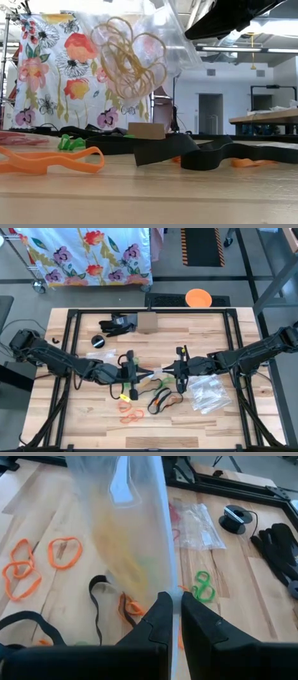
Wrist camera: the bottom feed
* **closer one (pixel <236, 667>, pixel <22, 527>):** Pixel <236, 667>
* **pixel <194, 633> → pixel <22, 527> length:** 0.39 metres
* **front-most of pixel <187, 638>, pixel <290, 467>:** Pixel <187, 638>
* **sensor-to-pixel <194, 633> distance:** 0.08 metres
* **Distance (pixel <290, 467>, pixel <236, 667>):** 4.55 metres
